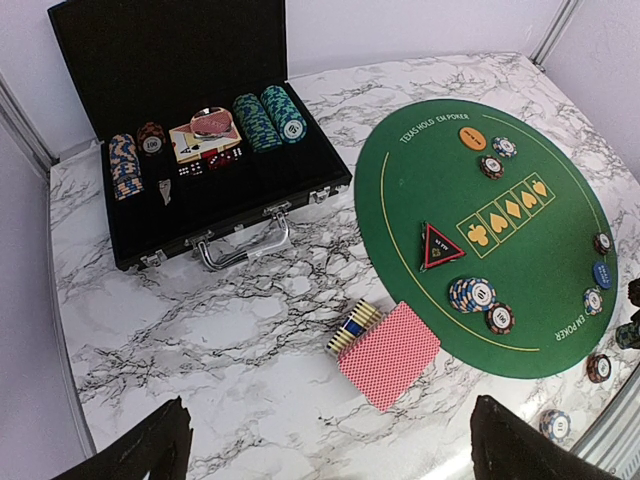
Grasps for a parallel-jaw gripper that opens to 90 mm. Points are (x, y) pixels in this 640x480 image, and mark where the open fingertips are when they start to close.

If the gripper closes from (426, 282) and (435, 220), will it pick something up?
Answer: Yes

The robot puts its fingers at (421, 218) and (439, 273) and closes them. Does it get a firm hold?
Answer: Yes

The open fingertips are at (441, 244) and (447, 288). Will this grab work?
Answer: No

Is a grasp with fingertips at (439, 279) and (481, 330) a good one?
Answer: No

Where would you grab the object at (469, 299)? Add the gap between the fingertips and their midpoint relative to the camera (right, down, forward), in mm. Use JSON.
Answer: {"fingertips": [[469, 275], [470, 321]], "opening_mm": 59, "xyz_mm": [174, 62, 379]}

